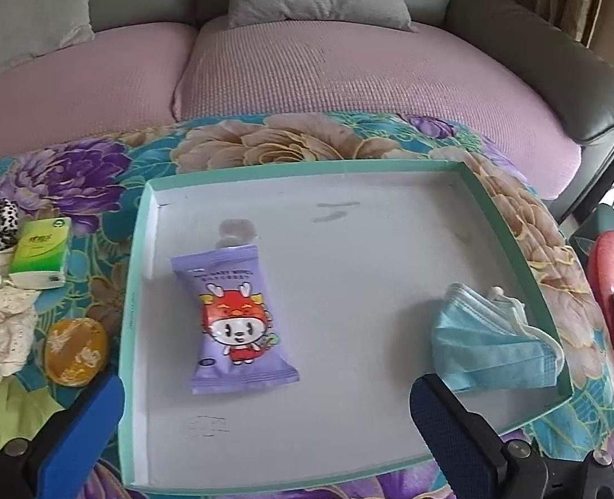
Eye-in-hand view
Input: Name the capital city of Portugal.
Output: Lisbon
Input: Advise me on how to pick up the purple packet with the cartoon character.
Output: Grip it gently around the middle so the soft wrapper isn't crushed or torn.
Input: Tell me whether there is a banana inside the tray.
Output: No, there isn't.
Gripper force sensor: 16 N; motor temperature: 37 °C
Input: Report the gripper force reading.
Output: The gripper force reading is 16 N.
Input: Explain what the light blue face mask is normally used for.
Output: It is worn over the nose and mouth to help block germs and dust.
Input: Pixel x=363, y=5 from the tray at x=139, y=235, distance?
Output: 681 mm
